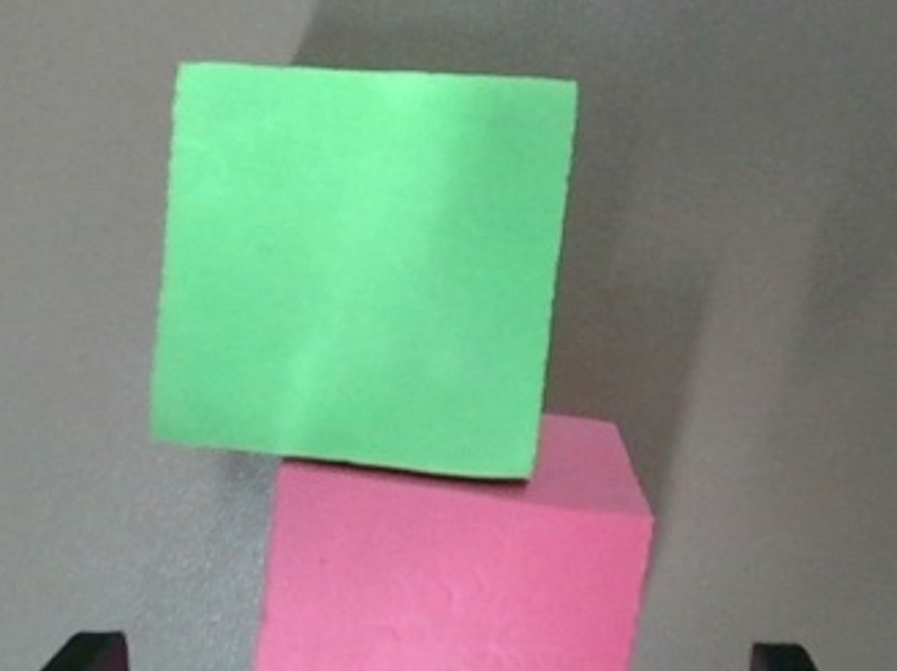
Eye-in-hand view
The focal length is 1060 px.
how wide would u say the green block @ 362,218 is
I need it in inches. Tell me briefly.
About 2.3 inches, judging by the image.

